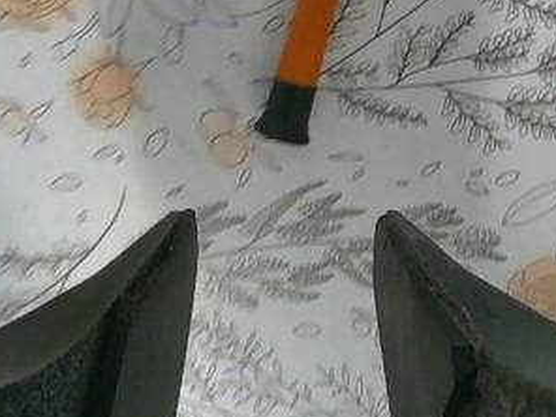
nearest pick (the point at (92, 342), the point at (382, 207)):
the point at (92, 342)
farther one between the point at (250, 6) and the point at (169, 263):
the point at (250, 6)
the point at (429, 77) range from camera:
19.8 centimeters
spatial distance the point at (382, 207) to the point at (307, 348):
5.1 centimeters
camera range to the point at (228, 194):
21.5 centimeters
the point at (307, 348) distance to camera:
23.0 centimeters
